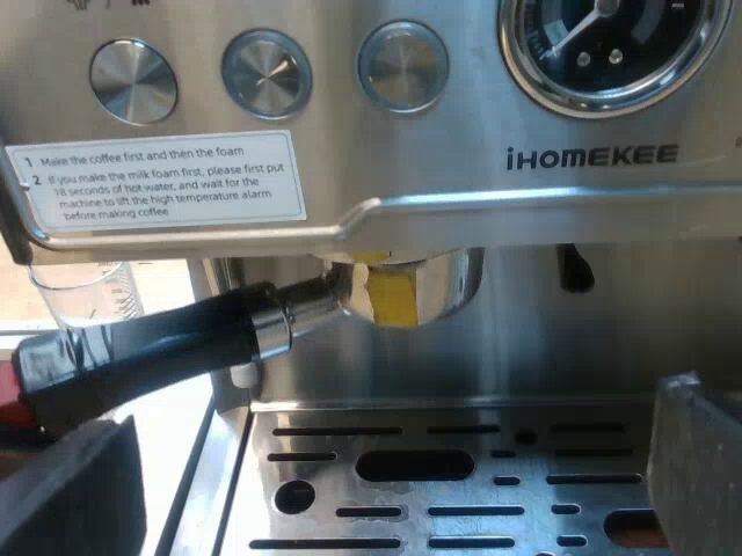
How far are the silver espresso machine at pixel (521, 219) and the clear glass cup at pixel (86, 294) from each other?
Approximately 0.282 m.

